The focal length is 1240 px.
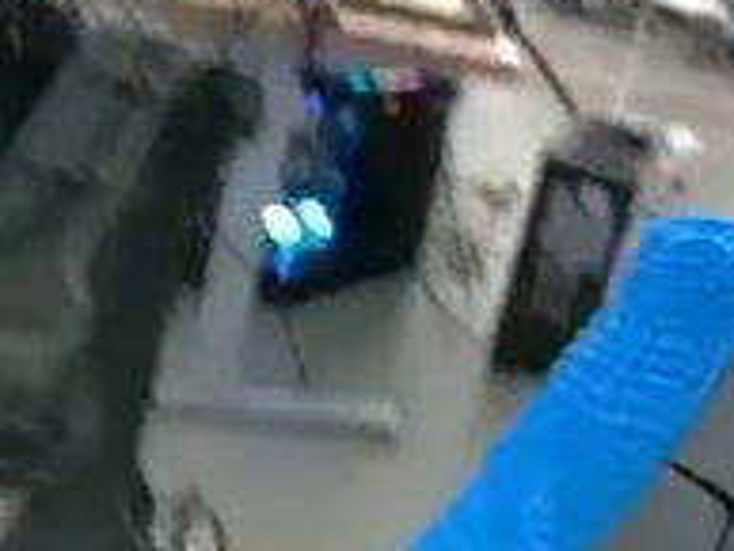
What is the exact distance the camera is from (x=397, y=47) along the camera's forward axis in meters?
2.15

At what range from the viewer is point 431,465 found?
2.43 meters

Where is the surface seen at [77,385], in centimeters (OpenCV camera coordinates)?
(-8.8, 3.4, 43.5)

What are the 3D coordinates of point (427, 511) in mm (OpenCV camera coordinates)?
(120, 421, 2306)

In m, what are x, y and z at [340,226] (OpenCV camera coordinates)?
(-0.048, -0.118, 2.995)

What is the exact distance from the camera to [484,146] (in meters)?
4.05

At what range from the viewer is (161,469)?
2312 mm

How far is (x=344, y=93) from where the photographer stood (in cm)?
281.3

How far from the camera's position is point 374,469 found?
239.2 centimetres

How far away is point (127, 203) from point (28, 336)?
0.323 feet

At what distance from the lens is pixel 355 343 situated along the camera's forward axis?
2817mm

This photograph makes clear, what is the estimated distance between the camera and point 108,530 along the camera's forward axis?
0.71 m

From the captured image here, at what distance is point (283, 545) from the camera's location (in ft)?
7.09

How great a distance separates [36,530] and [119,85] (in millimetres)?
261
